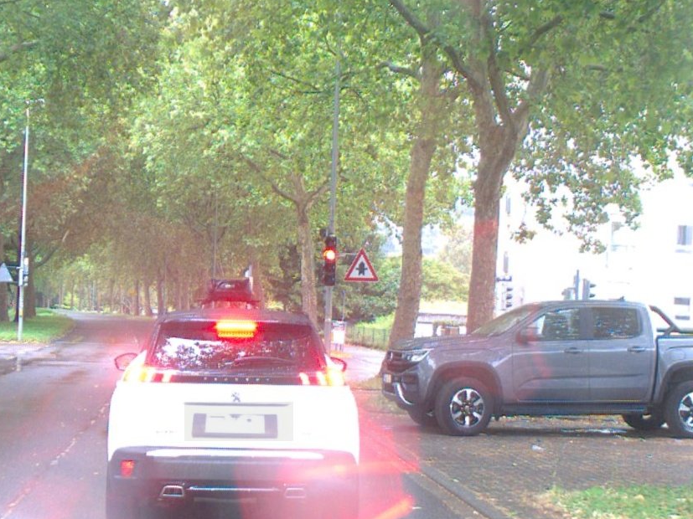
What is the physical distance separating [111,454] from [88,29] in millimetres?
23976

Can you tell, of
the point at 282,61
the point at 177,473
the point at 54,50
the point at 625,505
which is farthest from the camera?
the point at 282,61

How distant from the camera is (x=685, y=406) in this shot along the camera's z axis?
18788 millimetres

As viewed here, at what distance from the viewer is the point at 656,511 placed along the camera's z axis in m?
10.4

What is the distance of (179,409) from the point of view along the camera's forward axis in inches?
347

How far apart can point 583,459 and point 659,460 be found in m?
0.84

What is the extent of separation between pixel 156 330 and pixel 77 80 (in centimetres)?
2565

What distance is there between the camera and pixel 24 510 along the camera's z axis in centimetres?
1030

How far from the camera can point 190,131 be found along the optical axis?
55655 millimetres

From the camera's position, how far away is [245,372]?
894 centimetres

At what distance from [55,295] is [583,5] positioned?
9.55 m

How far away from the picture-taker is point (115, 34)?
3155 centimetres

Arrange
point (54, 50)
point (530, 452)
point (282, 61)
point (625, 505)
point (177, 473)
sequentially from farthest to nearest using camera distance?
1. point (282, 61)
2. point (54, 50)
3. point (530, 452)
4. point (625, 505)
5. point (177, 473)

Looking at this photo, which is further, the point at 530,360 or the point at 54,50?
the point at 54,50

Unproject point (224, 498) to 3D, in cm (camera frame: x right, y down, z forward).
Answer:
(-80, 150, 880)

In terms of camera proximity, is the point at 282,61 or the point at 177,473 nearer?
the point at 177,473

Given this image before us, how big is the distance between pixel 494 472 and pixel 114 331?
590 centimetres

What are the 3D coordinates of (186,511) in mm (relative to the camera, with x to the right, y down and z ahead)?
(-1044, 1574, 8746)

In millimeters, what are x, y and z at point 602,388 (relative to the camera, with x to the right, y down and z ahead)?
(3484, 1689, 18669)

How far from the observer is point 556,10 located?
646 inches

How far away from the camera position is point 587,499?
11.1m

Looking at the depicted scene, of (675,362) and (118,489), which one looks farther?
(675,362)

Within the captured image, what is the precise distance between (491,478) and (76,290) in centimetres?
570
